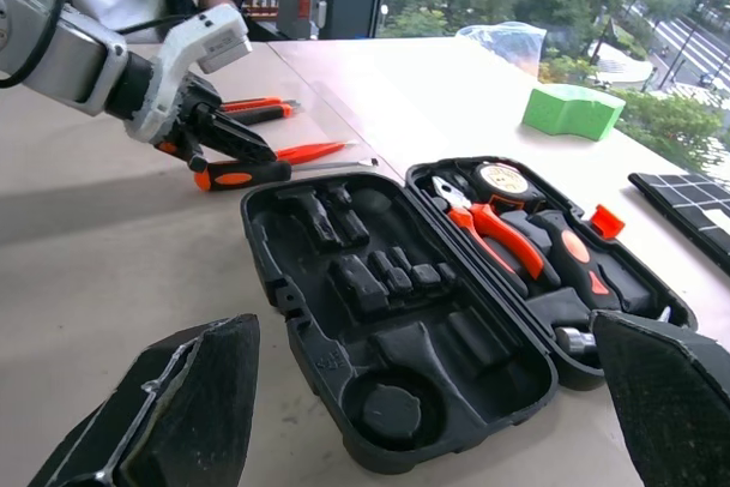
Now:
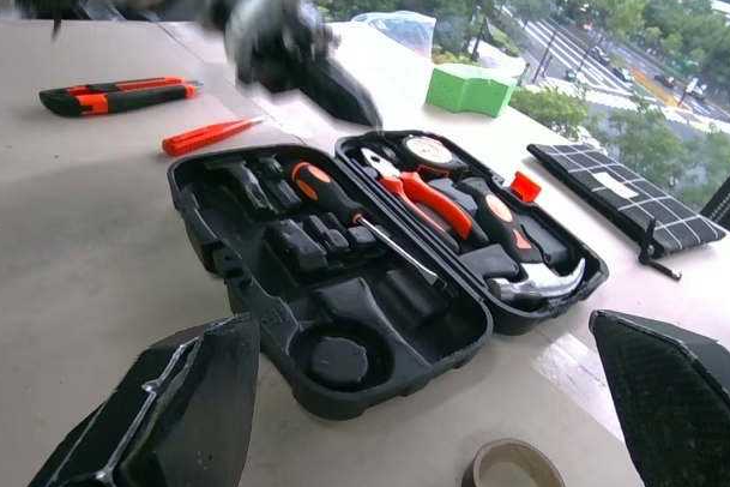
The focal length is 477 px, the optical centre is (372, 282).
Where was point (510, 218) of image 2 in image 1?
[586, 258]
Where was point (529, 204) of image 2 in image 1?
[609, 241]
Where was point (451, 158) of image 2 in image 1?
[527, 188]
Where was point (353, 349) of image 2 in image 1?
[406, 400]
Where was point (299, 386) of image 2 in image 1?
[348, 438]
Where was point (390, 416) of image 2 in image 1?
[439, 472]
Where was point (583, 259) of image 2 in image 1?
[667, 308]
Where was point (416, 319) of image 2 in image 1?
[476, 368]
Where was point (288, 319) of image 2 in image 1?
[343, 364]
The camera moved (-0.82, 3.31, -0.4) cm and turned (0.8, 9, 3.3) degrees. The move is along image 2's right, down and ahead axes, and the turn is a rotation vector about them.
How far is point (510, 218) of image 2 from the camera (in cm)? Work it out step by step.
Same point in image 1: (586, 258)
Lens distortion: small
Corrected for the turn = (586, 258) rotated by (-0.8, -9, -3.3) degrees = (500, 256)
Shift in y = 256 − 218 = 38 px
Pixels from centre = 256 − 282 = -26 px
Depth = (focal length × move down − pixels from centre × move ahead) ÷ shift = (477 × 3.31 − (-26) × (-0.4)) ÷ 38 = (1578.87 − 10.4) ÷ 38 = 1568.47 ÷ 38 = 41.3 cm
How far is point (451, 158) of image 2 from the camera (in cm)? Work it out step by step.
Same point in image 1: (527, 188)
Lens distortion: small
Corrected for the turn = (527, 188) rotated by (-0.8, -9, -3.3) degrees = (442, 192)
Shift in y = 192 − 158 = 34 px
Pixels from centre = 192 − 282 = -90 px
Depth = (focal length × move down − pixels from centre × move ahead) ÷ shift = (477 × 3.31 − (-90) × (-0.4)) ÷ 34 = (1578.87 − 36) ÷ 34 = 1542.87 ÷ 34 = 45.4 cm
